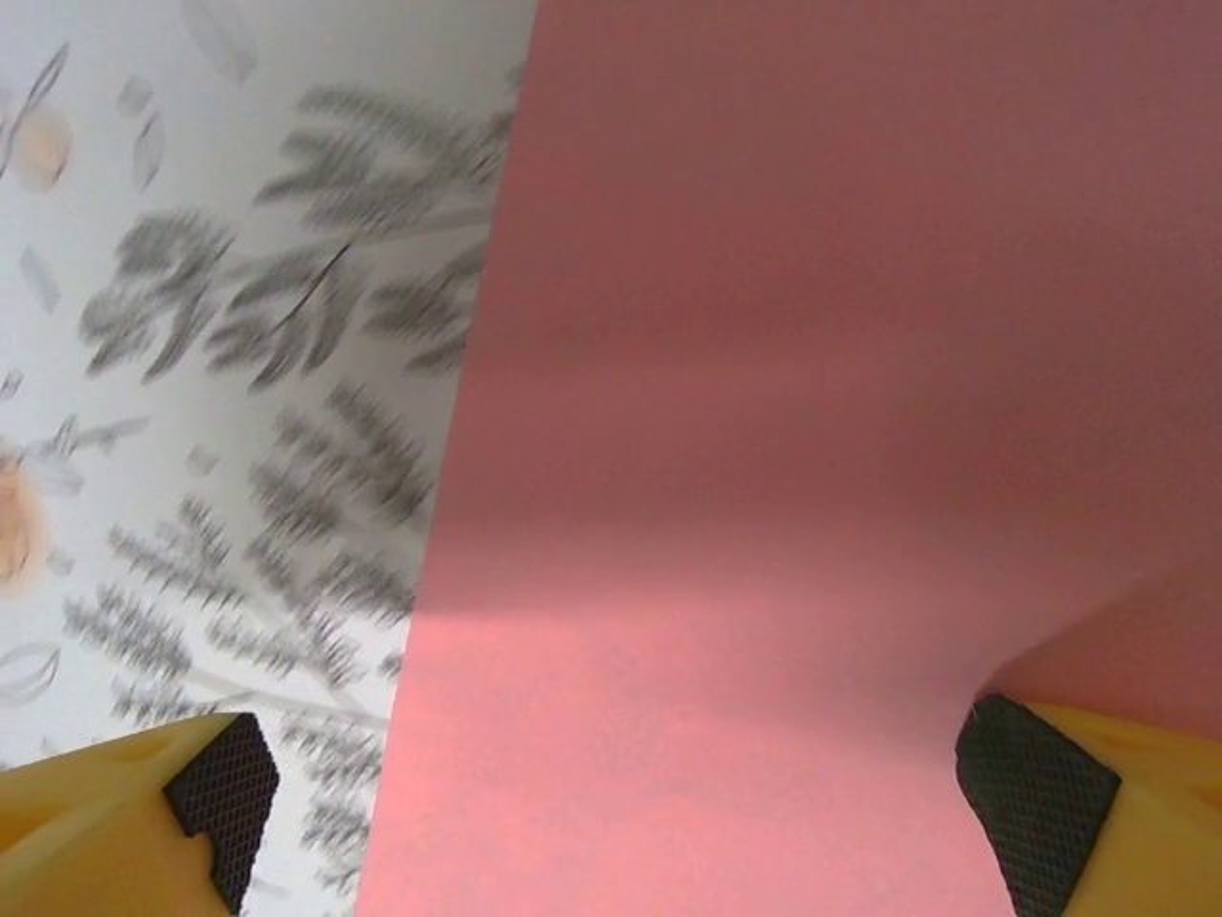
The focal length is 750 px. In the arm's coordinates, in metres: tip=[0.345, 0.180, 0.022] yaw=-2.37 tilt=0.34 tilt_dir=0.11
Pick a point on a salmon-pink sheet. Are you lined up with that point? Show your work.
Salmon-pink sheet: at (842, 383)
Going straight down, the gripper lands at: (645, 697)
Gap right in the picture ≈ 0.024 m
Gap up in the picture ≈ 0.045 m
Picture right, in the arm's axes = (cos(yaw), sin(yaw)) = (cos(-2.37), sin(-2.37)) = (-0.717, -0.697)
Picture up, in the arm's axes = (-sin(yaw), cos(yaw)) = (0.697, -0.717)
Move = gap right · picture right + gap up · picture up = 0.024 · (-0.717, -0.697) + 0.045 · (0.697, -0.717) = (0.014, -0.049) m
New position = tip + move = (0.345, 0.180) + (0.014, -0.049) = (0.359, 0.131) m
Length of the move = √(0.014² + (-0.049)²) = 0.051 m
Lined up (within 0.02 m)? 0.051 ≥ 0.02, so no
